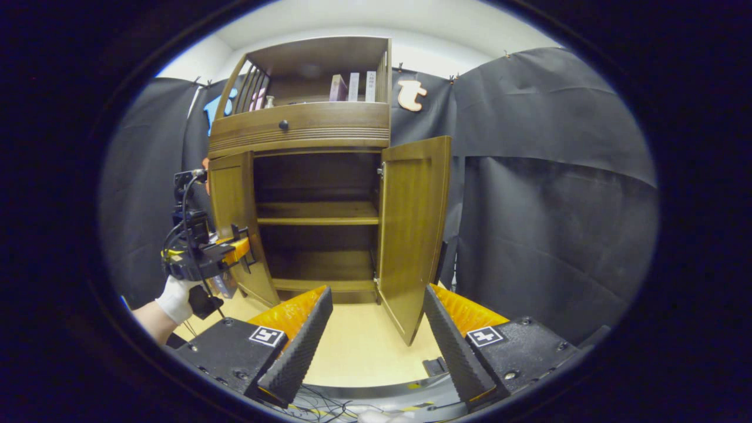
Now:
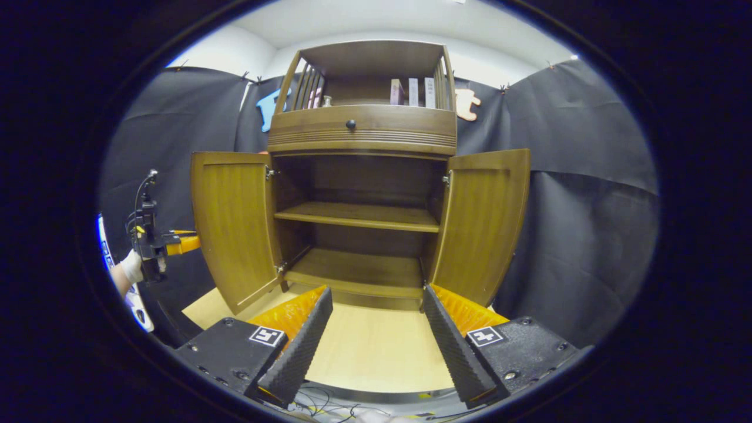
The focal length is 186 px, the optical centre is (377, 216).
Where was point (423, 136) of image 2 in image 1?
[356, 130]
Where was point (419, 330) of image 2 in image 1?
[379, 322]
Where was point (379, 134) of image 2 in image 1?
[312, 132]
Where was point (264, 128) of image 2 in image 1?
[209, 133]
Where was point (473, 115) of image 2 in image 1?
[418, 105]
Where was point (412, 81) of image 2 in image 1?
[354, 75]
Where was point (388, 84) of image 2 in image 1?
[329, 80]
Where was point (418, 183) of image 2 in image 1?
[360, 177]
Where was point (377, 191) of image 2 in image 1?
[320, 188]
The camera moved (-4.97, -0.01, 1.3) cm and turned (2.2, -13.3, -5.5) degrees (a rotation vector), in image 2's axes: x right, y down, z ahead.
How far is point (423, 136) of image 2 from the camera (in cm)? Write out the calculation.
Same point in image 1: (356, 130)
Lens distortion: too large to triangulate
Depth ≈ 43.5 cm
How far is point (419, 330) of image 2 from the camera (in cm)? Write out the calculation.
Same point in image 1: (379, 322)
Lens distortion: too large to triangulate
Depth ≈ 49.3 cm
